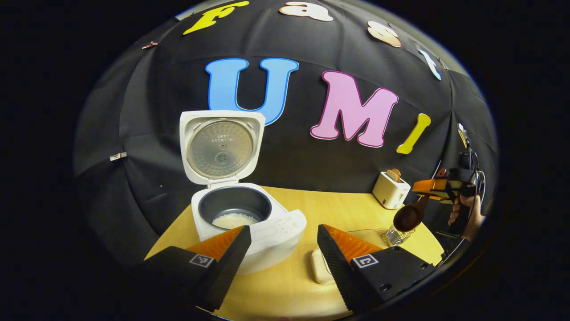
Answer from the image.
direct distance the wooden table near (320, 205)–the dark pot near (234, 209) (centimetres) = 38.8
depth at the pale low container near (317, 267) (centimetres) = 28.7
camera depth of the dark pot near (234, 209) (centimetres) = 46.4
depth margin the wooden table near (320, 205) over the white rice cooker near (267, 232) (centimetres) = 39.6
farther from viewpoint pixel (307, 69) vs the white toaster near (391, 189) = white toaster near (391, 189)
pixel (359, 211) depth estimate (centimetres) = 60.0
